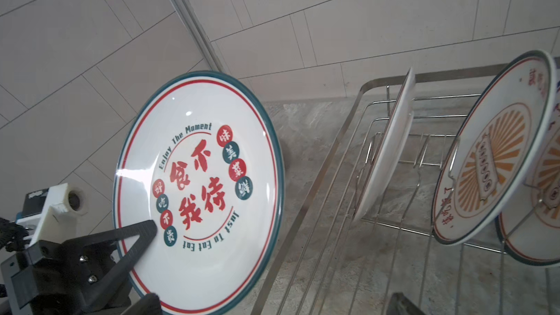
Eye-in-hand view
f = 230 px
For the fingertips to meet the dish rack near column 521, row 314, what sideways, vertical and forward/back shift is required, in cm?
Right by 24.4 cm / down by 12.3 cm / forward by 7.8 cm.
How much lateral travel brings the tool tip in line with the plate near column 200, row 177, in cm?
Left by 5.9 cm.
